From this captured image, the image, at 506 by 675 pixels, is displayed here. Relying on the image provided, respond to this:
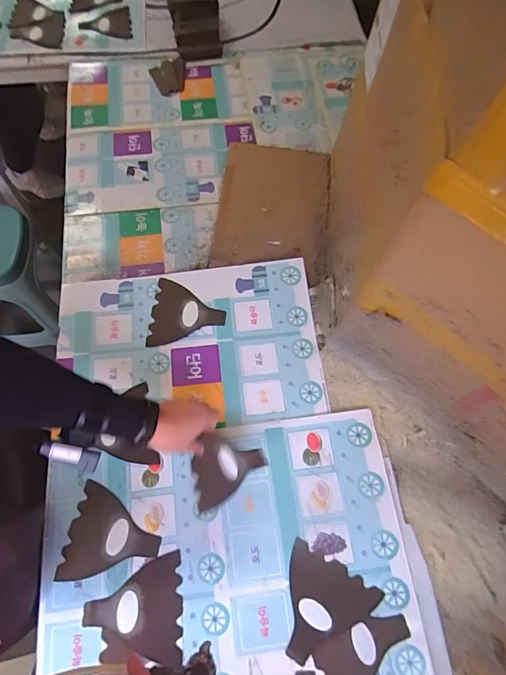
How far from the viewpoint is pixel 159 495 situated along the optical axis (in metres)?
0.596

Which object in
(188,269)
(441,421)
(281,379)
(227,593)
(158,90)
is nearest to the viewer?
(227,593)

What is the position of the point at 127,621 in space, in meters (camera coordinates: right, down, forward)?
(-0.172, 0.389, 0.521)

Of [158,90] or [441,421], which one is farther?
[158,90]

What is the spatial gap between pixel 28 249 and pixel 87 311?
0.632m

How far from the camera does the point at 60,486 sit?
23.17 inches

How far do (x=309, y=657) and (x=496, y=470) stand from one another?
370 millimetres

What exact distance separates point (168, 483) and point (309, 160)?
724mm

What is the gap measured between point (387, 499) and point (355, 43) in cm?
112.1

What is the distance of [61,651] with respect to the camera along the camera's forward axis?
503 millimetres

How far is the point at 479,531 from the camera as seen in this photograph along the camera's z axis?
1.933 feet

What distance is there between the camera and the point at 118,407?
1.575 ft

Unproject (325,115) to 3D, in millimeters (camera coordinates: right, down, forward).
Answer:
(166, -512, 954)

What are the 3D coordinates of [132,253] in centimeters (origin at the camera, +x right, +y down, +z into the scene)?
(-23.8, -16.2, 78.1)

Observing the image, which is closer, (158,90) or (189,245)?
(189,245)

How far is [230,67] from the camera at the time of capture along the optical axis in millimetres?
1046

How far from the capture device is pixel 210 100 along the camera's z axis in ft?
3.270

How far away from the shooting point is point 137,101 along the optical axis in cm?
97.7

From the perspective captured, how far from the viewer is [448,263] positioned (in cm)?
42.0

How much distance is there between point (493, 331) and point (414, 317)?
0.308ft

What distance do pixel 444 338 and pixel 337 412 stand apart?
221mm

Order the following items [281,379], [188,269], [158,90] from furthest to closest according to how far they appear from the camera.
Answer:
[158,90], [188,269], [281,379]
